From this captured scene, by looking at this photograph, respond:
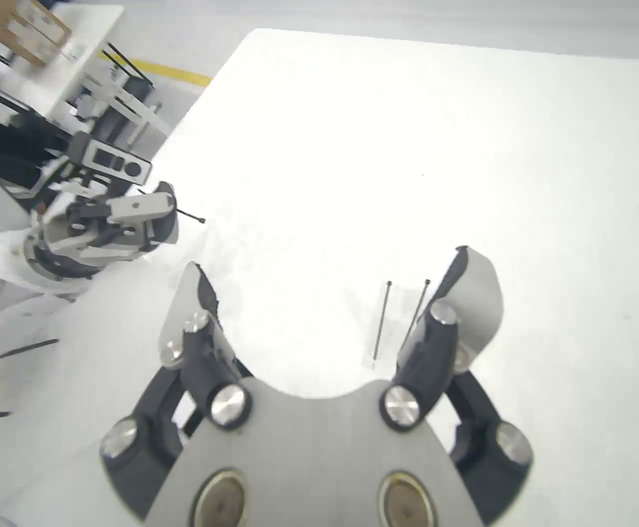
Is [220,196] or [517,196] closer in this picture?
[517,196]

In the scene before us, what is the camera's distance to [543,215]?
0.255 metres

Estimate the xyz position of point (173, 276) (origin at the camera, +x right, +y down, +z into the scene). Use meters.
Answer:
(-0.296, 0.052, 0.411)

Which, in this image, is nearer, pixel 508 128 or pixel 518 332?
pixel 518 332

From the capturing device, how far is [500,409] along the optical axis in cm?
22.6

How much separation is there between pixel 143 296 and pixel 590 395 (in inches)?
64.23

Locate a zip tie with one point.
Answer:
(198, 219)

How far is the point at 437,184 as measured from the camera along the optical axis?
0.306 m

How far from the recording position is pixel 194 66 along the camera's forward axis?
1782 millimetres

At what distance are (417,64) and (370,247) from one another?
32.7 centimetres

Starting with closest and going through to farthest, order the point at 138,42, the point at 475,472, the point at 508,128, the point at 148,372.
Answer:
the point at 475,472, the point at 508,128, the point at 148,372, the point at 138,42

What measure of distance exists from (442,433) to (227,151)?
553 mm

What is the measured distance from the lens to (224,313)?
1.164 ft

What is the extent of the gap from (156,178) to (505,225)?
0.649 m

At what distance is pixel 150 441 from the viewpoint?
2.43 inches

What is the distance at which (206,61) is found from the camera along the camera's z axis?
174.9 cm

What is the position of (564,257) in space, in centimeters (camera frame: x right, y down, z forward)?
(25.3, 1.0, 24.3)

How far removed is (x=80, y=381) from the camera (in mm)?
1238
